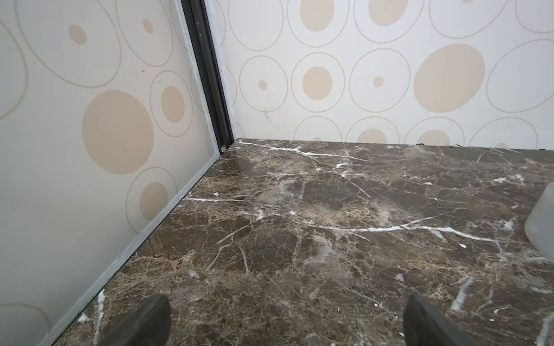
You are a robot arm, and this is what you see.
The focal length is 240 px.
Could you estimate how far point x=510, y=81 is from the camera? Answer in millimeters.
370 millimeters or so.
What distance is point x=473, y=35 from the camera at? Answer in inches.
Point x=473, y=35 sits about 14.0 inches away.
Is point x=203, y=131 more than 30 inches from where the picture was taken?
no
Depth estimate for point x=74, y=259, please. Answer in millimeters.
Roughly 283 millimeters from the viewpoint.
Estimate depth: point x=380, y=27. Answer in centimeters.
Approximately 38.4 centimeters.
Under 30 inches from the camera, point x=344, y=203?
yes
